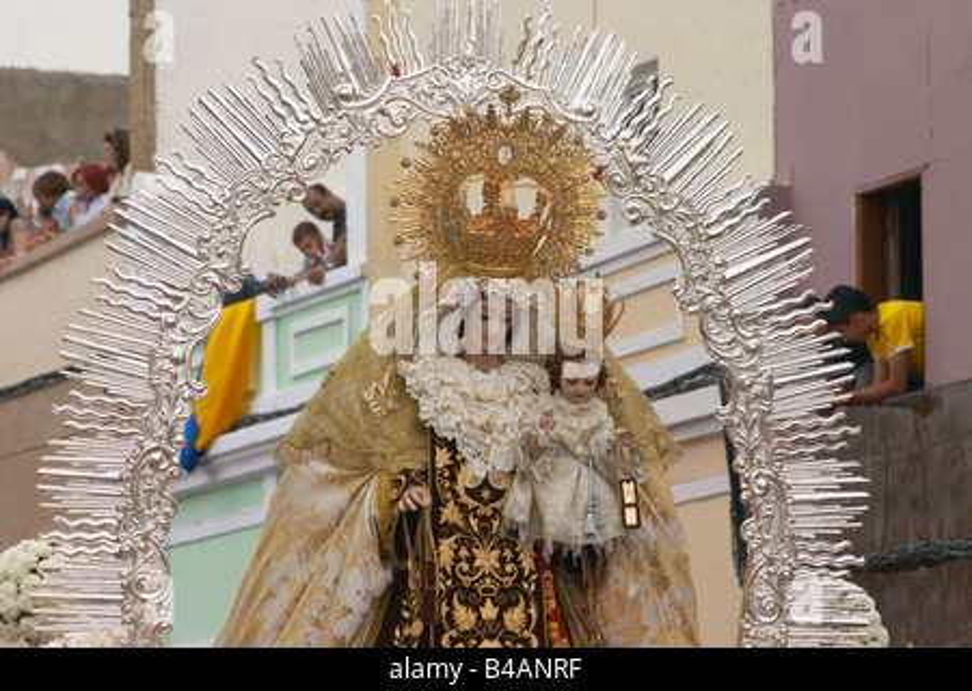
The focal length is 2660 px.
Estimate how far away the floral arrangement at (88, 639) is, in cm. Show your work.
Endpoints: (46, 642), (124, 642)
Physical size ≈ 20.7 cm
Apparent size = 124 - 46 = 78 px
Distance from the camera = focal length × physical size / apparent size = 2660 × 20.7 / 78 = 705.9 cm
